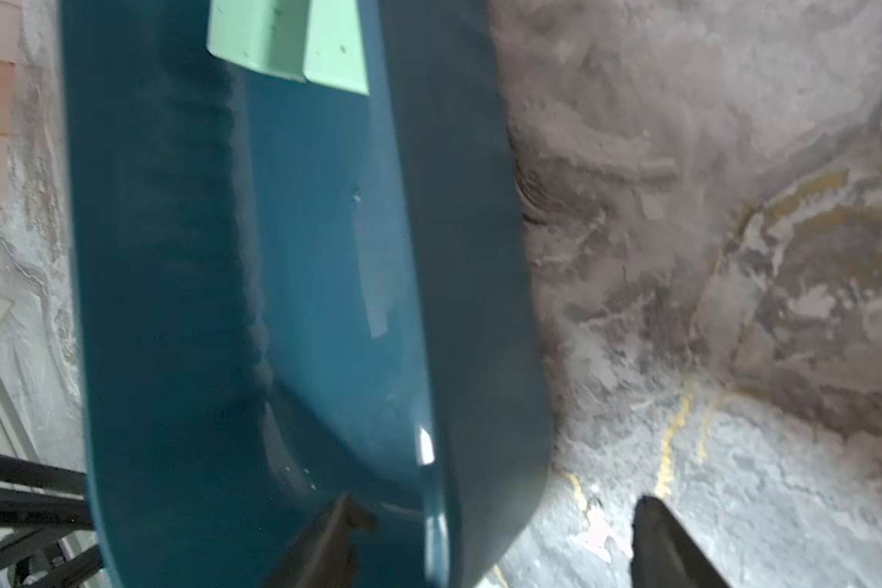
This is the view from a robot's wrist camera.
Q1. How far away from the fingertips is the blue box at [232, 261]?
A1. 17.7 cm from the fingertips.

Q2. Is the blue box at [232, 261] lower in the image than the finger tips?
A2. No.

